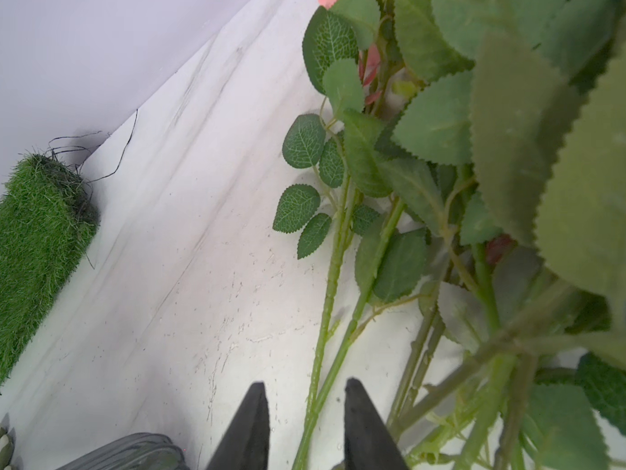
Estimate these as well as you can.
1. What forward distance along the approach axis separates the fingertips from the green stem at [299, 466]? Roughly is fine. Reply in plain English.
The approach-axis offset between the TCP and the green stem at [299, 466] is 4 centimetres.
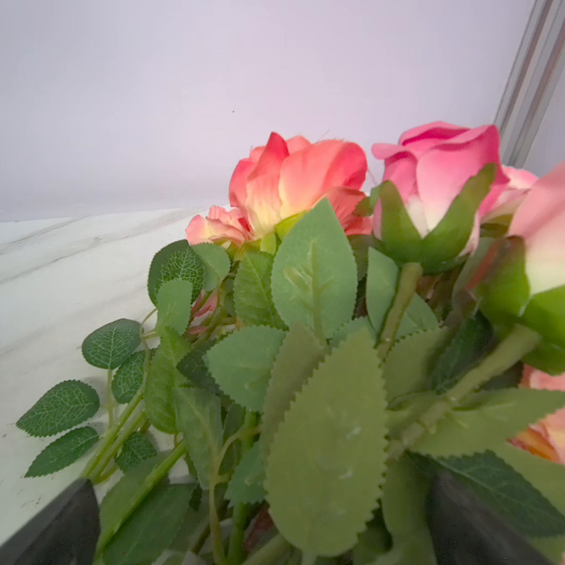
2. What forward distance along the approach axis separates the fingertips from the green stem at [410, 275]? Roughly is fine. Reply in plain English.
The approach-axis offset between the TCP and the green stem at [410, 275] is 5 centimetres.
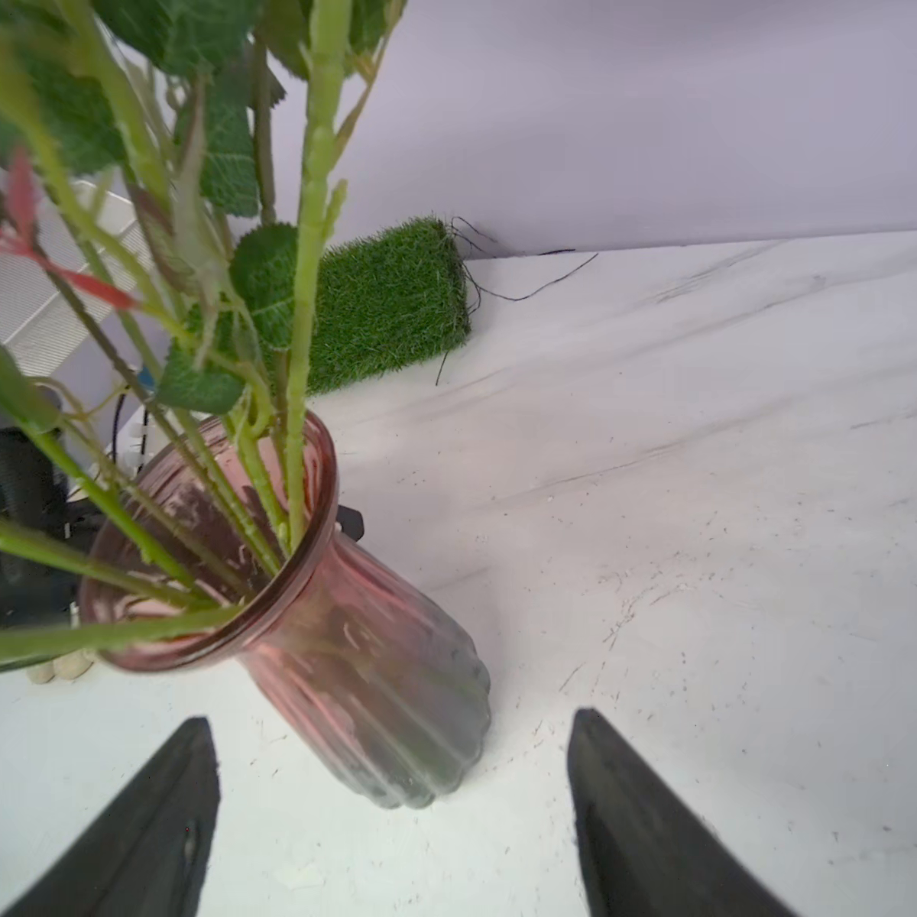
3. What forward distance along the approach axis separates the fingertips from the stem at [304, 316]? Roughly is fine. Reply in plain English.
The approach-axis offset between the TCP and the stem at [304, 316] is 8 centimetres.
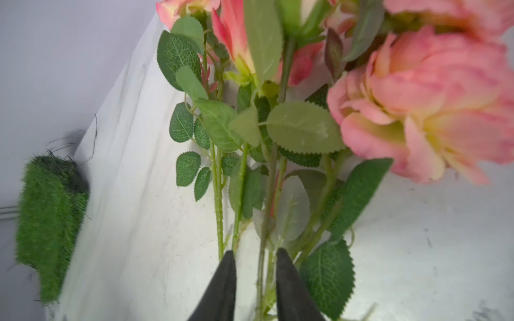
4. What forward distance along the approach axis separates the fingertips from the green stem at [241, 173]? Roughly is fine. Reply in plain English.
The approach-axis offset between the TCP and the green stem at [241, 173] is 7 centimetres.
